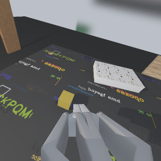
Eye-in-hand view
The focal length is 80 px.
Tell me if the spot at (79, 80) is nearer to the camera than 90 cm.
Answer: Yes.
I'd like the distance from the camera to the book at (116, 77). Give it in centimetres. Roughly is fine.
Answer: It's 38 cm away.
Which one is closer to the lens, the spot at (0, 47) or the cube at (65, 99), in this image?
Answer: That's the cube at (65, 99).
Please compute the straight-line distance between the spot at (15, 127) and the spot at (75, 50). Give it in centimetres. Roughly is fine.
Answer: Around 240 cm, point to point.
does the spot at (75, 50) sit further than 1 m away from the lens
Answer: Yes.
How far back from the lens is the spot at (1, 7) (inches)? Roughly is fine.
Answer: It's roughly 45 in from the lens.
